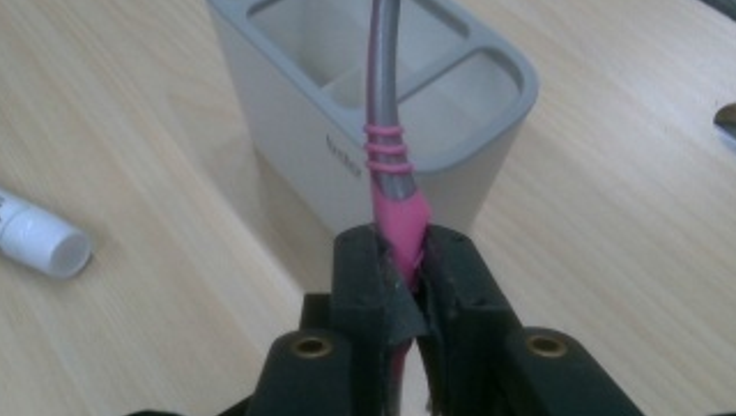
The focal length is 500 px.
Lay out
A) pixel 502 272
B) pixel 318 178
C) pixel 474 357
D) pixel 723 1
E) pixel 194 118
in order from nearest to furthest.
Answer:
pixel 474 357
pixel 318 178
pixel 502 272
pixel 194 118
pixel 723 1

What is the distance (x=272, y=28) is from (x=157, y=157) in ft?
0.39

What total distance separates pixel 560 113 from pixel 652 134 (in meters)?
0.06

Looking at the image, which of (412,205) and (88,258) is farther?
(88,258)

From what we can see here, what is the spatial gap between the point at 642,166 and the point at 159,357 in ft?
0.99

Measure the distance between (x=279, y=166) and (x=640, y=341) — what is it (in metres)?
0.21

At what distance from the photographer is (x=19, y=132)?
1.017ft

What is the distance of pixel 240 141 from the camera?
0.31m

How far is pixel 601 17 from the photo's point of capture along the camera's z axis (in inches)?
14.96

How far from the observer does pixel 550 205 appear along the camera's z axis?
29.8 cm

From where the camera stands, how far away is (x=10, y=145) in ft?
1.00

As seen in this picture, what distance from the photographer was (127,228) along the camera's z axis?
28.0 cm

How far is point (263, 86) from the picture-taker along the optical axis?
22.0cm

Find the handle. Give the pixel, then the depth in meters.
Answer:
[394, 217], 0.088 meters

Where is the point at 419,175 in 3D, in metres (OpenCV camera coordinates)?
(0.017, -0.011, 0.172)

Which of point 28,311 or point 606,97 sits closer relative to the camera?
point 28,311

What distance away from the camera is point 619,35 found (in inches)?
14.60

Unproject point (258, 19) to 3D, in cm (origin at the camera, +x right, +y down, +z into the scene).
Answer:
(-4.8, -8.2, 21.9)
